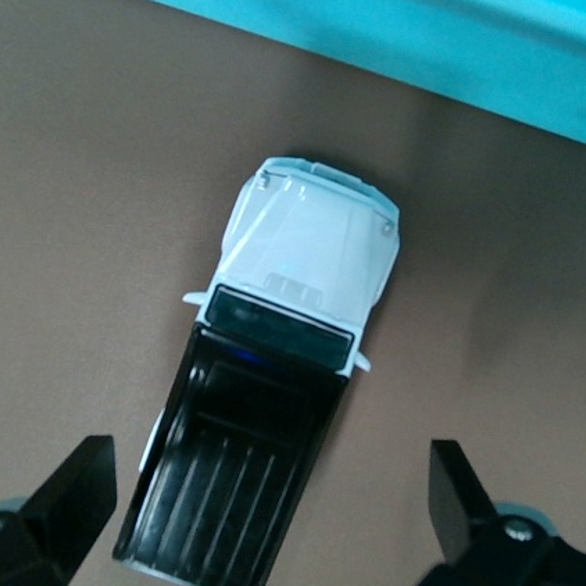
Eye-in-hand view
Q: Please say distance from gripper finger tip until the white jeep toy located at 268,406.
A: 2.0 centimetres.
